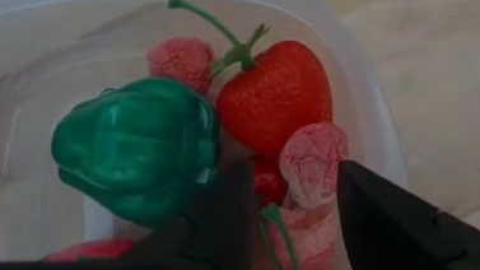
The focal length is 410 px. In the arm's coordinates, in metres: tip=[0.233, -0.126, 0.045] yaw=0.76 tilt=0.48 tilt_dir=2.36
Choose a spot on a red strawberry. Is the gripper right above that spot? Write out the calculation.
Red strawberry: pixel (274, 96)
Going straight down, the gripper lands at: (292, 180)
Offset right in the picture ≈ -0.005 m
Offset up in the picture ≈ 0.025 m
Picture right, in the arm's axes = (cos(yaw), sin(yaw)) = (cos(0.76), sin(0.76)) = (0.725, 0.689)
Picture up, in the arm's axes = (-sin(yaw), cos(yaw)) = (-0.689, 0.725)
Move = offset right × picture right + offset up × picture up = -0.005 × (0.725, 0.689) + 0.025 × (-0.689, 0.725) = (-0.021, 0.015) m
Target = tip + move = (0.233, -0.126) + (-0.021, 0.015) = (0.212, -0.111) m
Distance to move = √((-0.021)² + 0.015²) = 0.026 m
Lined up (within 0.02 m)? 0.026 ≥ 0.02, so no
